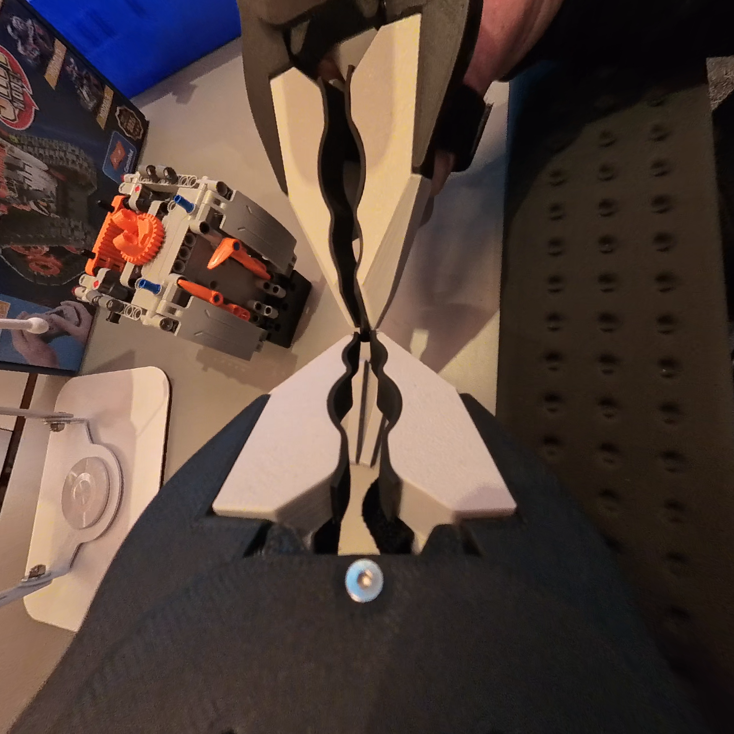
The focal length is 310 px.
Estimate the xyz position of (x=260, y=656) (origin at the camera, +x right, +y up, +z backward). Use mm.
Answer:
(-14, -39, -42)

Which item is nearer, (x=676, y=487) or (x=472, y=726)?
(x=472, y=726)

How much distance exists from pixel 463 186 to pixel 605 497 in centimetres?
21.0

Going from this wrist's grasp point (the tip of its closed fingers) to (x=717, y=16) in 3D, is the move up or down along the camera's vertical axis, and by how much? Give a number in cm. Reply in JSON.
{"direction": "up", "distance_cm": 15.8}

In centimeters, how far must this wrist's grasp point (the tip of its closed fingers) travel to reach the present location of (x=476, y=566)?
11.3

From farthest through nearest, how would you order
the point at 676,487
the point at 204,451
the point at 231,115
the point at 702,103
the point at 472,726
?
the point at 231,115, the point at 702,103, the point at 676,487, the point at 204,451, the point at 472,726

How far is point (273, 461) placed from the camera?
73 millimetres

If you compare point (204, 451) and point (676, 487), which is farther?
point (676, 487)

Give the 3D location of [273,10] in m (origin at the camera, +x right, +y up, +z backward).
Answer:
(-0.033, 0.125, -0.108)

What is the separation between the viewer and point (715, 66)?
0.173 metres

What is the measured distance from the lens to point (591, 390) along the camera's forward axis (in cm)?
15.4

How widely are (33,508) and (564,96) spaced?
576mm

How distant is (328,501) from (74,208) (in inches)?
16.91

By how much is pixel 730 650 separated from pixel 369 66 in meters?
0.256

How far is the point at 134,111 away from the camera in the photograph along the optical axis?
1.188ft

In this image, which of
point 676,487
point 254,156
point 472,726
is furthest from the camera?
point 254,156

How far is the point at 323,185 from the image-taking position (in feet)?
0.409

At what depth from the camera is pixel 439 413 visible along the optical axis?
8.7 cm

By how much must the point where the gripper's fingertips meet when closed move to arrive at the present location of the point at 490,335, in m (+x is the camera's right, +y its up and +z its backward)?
(0.079, 0.004, -0.045)

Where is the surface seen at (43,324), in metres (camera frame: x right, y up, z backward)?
(-0.210, 0.028, -0.200)

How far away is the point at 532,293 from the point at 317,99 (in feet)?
0.454

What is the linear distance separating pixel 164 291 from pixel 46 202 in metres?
0.266

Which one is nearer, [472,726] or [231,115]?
[472,726]

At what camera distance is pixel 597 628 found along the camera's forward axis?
4.7 cm

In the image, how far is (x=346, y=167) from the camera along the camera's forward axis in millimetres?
137

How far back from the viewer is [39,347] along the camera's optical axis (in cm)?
30.4

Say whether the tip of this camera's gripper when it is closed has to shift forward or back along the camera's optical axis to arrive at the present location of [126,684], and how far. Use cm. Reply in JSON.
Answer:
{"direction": "back", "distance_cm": 11.2}
